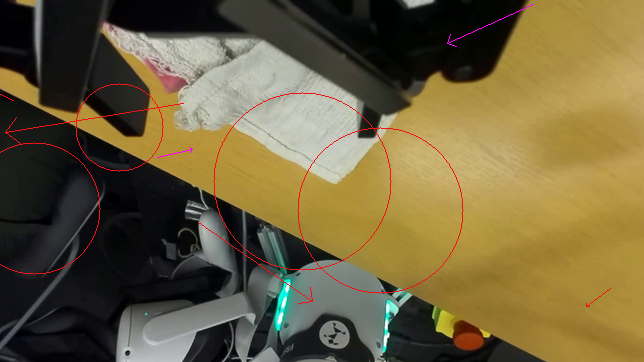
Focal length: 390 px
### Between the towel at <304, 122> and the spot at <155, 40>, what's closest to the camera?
the spot at <155, 40>

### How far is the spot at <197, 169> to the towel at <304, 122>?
5.2 in or so.

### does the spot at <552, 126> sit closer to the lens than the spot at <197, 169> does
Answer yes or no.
Yes

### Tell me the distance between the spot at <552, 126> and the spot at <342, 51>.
About 12.2 in apart.

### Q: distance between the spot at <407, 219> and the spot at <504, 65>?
Roughly 6.9 in.

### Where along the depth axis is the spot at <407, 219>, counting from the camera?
16.1 in or so.

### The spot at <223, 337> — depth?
About 19.3 in from the camera.

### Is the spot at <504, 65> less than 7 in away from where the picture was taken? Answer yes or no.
No

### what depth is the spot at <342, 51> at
Somewhere near 3.5 in.

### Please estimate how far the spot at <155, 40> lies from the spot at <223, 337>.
Somewhere around 14.6 in.

